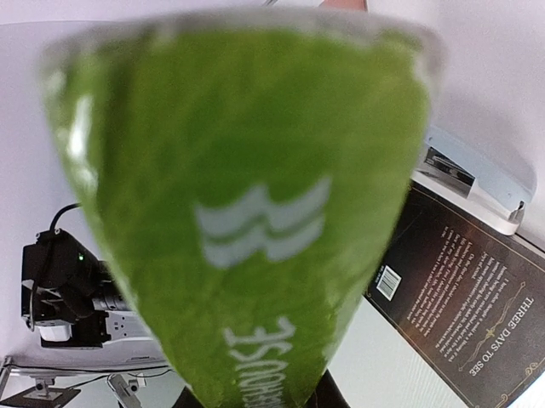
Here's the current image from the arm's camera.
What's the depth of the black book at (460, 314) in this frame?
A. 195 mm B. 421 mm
A.
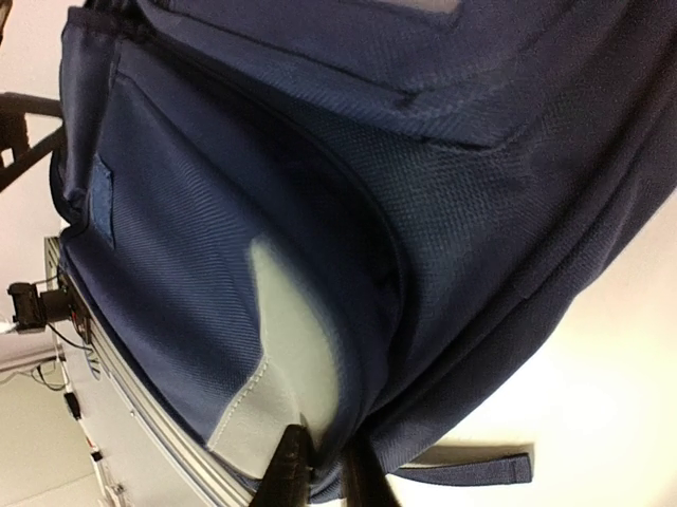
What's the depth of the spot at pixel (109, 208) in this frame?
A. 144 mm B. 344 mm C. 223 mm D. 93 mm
A.
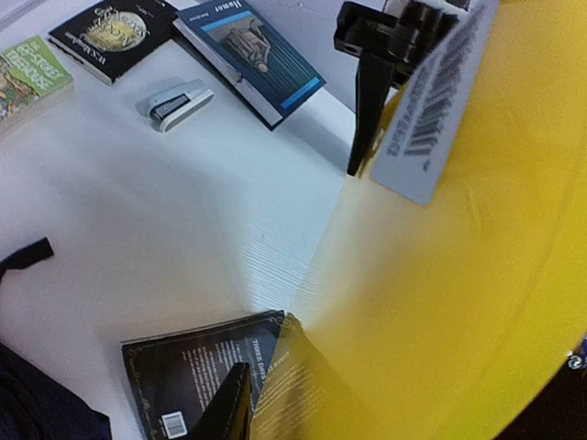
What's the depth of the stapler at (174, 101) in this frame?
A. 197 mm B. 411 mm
B.
